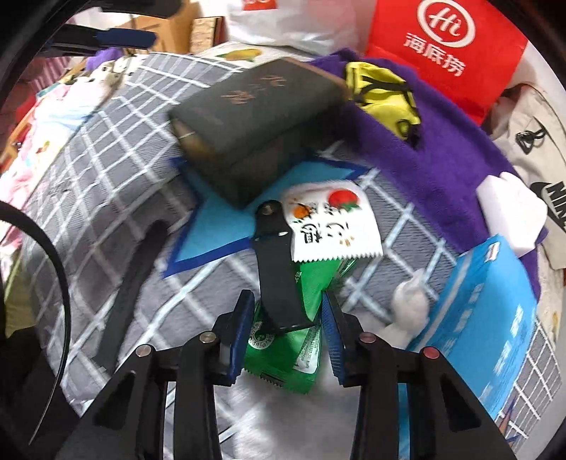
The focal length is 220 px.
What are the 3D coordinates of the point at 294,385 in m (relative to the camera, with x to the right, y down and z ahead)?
(0.004, 0.084, 0.105)

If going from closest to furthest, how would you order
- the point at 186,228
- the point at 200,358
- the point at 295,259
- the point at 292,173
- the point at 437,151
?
the point at 200,358 < the point at 295,259 < the point at 186,228 < the point at 292,173 < the point at 437,151

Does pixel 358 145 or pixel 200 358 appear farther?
pixel 358 145

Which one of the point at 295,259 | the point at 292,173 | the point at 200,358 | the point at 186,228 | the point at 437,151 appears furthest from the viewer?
the point at 437,151

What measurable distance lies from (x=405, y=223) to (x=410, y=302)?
0.226ft

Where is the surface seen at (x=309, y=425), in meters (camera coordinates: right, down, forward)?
(0.014, 0.116, 0.100)

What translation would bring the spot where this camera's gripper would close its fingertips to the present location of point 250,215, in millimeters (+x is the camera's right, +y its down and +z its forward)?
(-28, -55, 27)

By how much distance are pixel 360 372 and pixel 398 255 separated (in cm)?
11.0

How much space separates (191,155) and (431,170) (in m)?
0.185

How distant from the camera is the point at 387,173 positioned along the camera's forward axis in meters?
0.168

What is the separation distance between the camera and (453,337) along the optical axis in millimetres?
82

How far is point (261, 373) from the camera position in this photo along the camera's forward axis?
108mm

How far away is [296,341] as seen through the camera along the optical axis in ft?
0.368

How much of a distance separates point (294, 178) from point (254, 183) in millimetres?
43

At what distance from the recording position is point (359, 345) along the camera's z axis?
0.073 metres

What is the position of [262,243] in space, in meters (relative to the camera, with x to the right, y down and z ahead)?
(-0.015, 0.002, 0.134)

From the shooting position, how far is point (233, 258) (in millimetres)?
143

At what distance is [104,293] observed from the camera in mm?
122

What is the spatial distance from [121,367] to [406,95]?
29.9cm

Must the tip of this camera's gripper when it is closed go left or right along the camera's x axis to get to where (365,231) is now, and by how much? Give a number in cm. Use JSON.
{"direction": "right", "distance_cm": 5.0}

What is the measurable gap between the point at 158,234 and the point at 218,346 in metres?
0.108

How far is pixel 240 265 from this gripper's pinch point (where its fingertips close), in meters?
0.040

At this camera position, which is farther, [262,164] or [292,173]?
[292,173]

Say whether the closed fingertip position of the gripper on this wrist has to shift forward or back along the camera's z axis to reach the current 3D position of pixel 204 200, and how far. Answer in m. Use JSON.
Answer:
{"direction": "forward", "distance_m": 0.030}

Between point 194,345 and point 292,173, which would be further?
point 292,173

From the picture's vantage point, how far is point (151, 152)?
17.4 cm

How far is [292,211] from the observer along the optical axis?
5.61 inches
